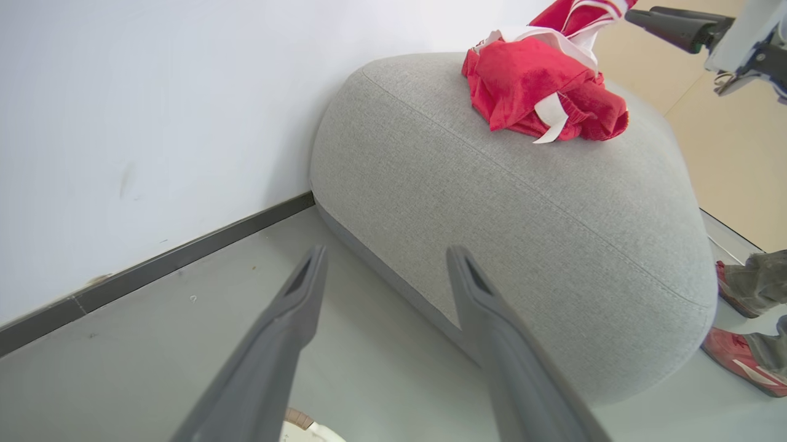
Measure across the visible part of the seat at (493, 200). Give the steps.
Real span ~ 51.9 cm
Edge pixels: (317, 131), (716, 288)
Span in pixels = sqrt((716 - 317)**2 + (288 - 131)**2) = 429 px
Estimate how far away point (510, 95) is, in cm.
32.3
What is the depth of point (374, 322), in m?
0.502
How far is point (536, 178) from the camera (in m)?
0.325
